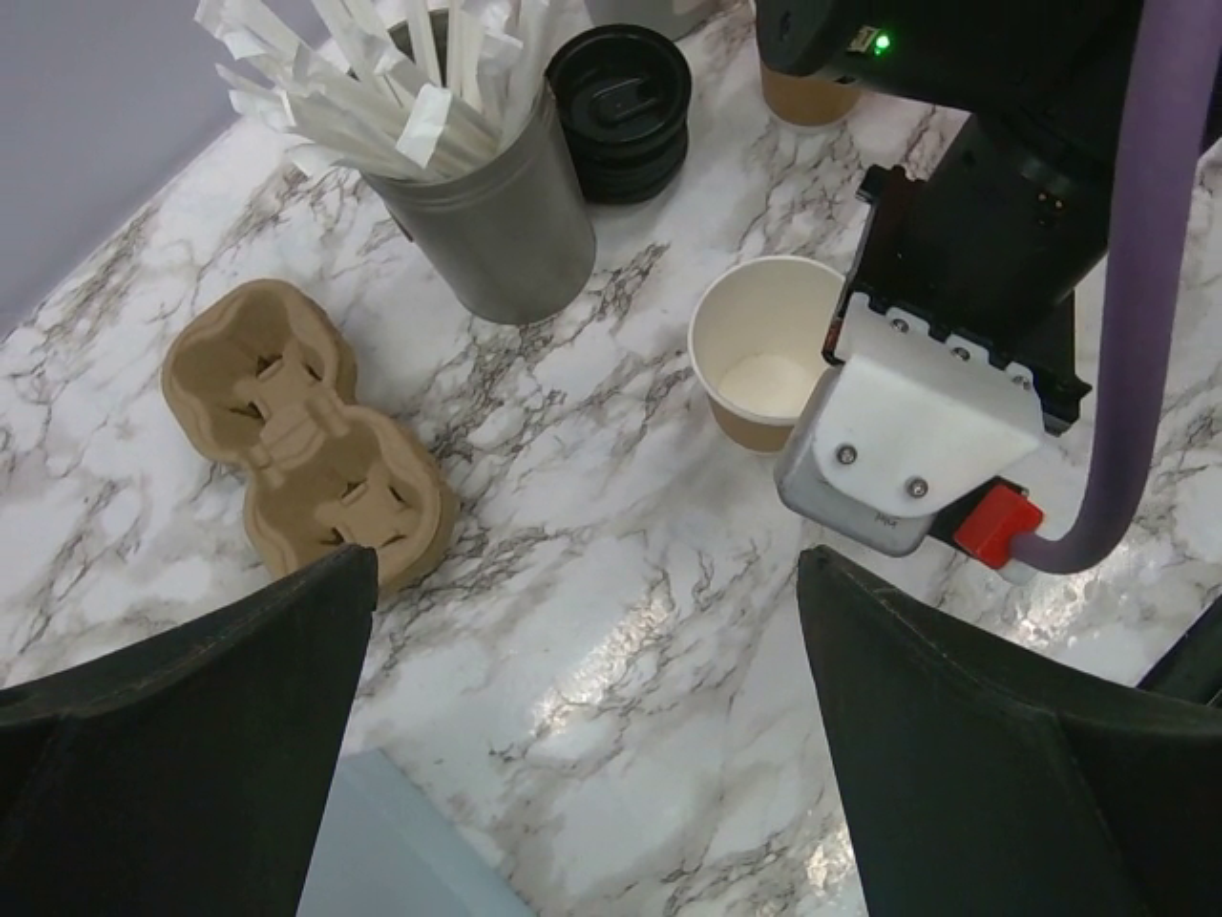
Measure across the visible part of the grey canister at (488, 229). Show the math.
Actual size ≈ 9.6 cm
Endpoints: (429, 259), (577, 187)
Apparent size = √((577 − 429)² + (259 − 187)²) = 165 px
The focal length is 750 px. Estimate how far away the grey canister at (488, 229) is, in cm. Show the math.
Depth = focal length × actual size / apparent size = 750 × 9.6 / 165 = 43.6 cm
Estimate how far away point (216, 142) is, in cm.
57.9
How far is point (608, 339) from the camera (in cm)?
49.2
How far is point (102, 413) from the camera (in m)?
0.535
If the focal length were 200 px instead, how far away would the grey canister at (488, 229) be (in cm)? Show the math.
Depth = focal length × actual size / apparent size = 200 × 9.6 / 165 = 11.6 cm
